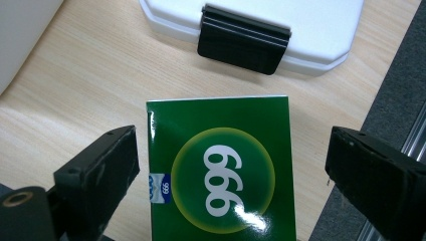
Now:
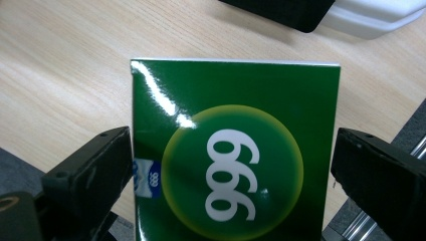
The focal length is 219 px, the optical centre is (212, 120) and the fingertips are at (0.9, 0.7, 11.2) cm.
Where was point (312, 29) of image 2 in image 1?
[273, 72]
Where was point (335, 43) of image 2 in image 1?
[292, 81]
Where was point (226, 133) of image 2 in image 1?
[216, 148]
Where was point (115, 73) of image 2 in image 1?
[120, 116]
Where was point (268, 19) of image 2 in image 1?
[240, 67]
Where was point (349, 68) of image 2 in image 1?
[306, 98]
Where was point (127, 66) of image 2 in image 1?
[130, 110]
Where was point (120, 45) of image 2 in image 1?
[124, 93]
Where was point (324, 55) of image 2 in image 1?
[285, 90]
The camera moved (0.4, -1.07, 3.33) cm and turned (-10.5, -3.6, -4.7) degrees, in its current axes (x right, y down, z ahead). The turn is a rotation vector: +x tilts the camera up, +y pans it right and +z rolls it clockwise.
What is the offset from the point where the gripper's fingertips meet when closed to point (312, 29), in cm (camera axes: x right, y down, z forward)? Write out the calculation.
In image 1: (273, 72)
Lens distortion: small
Without the rotation = (273, 72) rotated by (10.5, 3.6, 4.7) degrees = (298, 32)
Parallax in x = 298 - 312 = -14 px
Pixels from centre = 298 - 212 = 86 px
Depth = (focal length * move right - pixels from centre * move ahead) / parallax = (219 * 0.4 - 86 * 3.33) / (-14) = (87.6 - 286.38) / (-14) = -198.78 / (-14) = 14.2 cm
Right of the camera = (x - centre x) * depth / focal length = (312 - 212) * 14.2 / 219 = 6.5 cm
Down from the camera = (y - centre y) * depth / focal length = (29 - 120) * 14.2 / 219 = -5.9 cm
Offset = (right, down, depth) - fingertips = (6.5, -5.9, 14.2) - (0.9, 0.7, 11.2) = (5.6, -6.6, 3.0) cm
Between the fingers? no
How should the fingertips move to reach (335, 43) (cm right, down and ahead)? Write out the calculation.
In image 1: (292, 81)
Lens distortion: small
Without the rotation = (292, 81) rotated by (10.5, 3.6, 4.7) degrees = (317, 44)
Parallax in x = 317 - 335 = -18 px
Pixels from centre = 317 - 212 = 105 px
Depth = (focal length * move right - pixels from centre * move ahead) / parallax = (219 * 0.4 - 105 * 3.33) / (-18) = (87.6 - 349.65) / (-18) = -262.05 / (-18) = 14.6 cm
Right of the camera = (x - centre x) * depth / focal length = (335 - 212) * 14.6 / 219 = 8.2 cm
Down from the camera = (y - centre y) * depth / focal length = (43 - 120) * 14.6 / 219 = -5.1 cm
Offset = (right, down, depth) - fingertips = (8.2, -5.1, 14.6) - (0.9, 0.7, 11.2) = (7.3, -5.8, 3.4) cm
Between the fingers? no
